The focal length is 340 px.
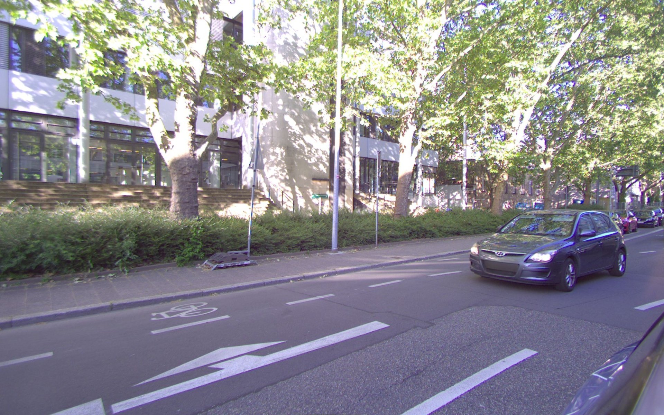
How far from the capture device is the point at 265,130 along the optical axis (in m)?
19.2

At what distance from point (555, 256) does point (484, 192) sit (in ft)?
156

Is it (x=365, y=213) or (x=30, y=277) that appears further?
(x=365, y=213)

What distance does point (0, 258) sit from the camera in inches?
237

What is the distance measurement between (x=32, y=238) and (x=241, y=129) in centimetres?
1555

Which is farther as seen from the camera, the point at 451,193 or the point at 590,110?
the point at 451,193

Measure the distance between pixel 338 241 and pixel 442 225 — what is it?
6724mm

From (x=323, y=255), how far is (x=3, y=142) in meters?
16.0

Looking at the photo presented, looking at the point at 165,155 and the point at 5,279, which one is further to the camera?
the point at 165,155

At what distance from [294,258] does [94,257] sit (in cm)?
449

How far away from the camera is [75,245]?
6.64m

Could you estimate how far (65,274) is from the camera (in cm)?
647

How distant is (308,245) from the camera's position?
10222 mm

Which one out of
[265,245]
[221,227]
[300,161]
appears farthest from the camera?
[300,161]

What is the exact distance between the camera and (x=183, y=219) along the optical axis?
27.0 ft

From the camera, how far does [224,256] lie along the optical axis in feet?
25.5

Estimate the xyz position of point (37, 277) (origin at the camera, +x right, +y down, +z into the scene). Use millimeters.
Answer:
(-5211, 1272, 6175)

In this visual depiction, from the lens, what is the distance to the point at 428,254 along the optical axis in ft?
35.0

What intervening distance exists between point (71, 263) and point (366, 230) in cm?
824

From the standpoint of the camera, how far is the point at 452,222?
15871mm

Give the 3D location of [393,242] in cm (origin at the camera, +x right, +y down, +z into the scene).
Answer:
(242, 137, 1261)

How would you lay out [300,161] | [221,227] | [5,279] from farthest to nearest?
1. [300,161]
2. [221,227]
3. [5,279]

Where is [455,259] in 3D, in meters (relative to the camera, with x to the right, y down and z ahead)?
(3.73, 1.57, 9.98)
